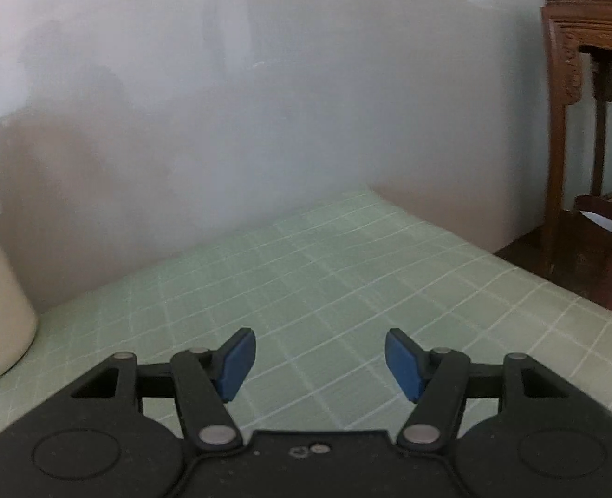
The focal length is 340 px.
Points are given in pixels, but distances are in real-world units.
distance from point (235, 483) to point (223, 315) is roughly 24.0 centimeters
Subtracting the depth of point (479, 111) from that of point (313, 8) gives -17.2 centimeters.
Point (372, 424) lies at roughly 16.2 centimeters from the camera.
